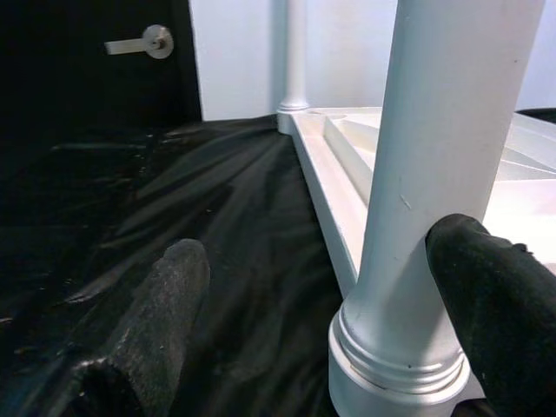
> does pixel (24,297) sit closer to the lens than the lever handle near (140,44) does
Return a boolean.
true
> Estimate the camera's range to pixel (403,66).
10.1 centimetres
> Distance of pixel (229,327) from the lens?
20.4 centimetres
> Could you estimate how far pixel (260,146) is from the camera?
53.0 centimetres
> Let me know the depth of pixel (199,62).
62.6 centimetres
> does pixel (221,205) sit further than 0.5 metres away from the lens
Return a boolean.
false
